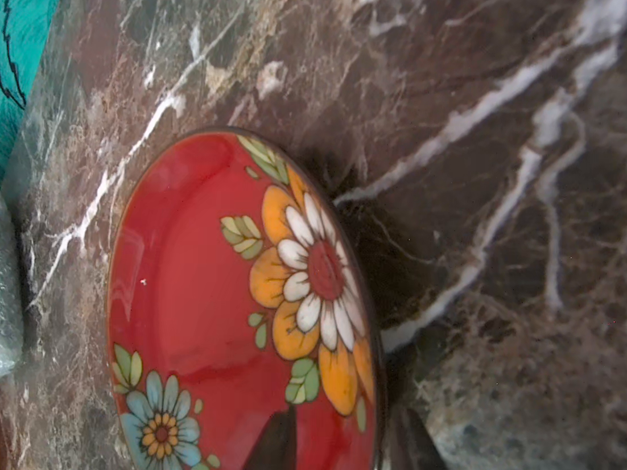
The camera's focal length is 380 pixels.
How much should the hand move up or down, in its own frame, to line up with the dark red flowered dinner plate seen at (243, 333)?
It's 0.8 inches down.
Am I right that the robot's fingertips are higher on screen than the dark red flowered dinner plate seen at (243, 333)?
No.
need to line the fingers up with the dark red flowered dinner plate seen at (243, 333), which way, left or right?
For the dark red flowered dinner plate, it's left.
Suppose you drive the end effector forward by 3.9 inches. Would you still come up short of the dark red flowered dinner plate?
no
